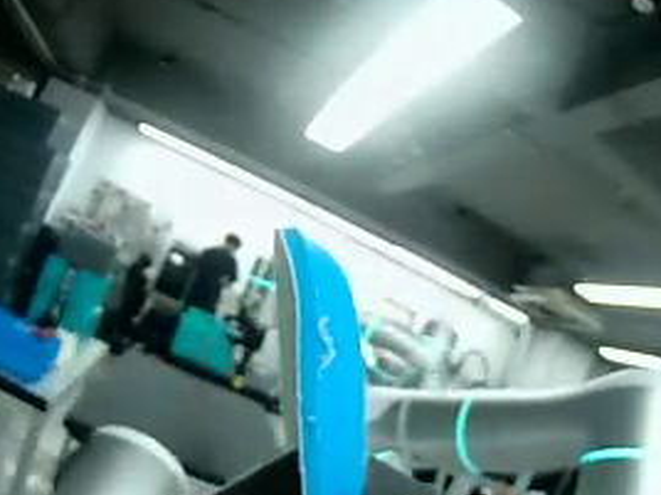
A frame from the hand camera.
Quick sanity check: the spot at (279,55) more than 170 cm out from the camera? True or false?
true
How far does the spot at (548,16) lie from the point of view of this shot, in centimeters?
approximately 232 cm
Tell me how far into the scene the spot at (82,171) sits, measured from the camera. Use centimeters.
approximately 449 cm
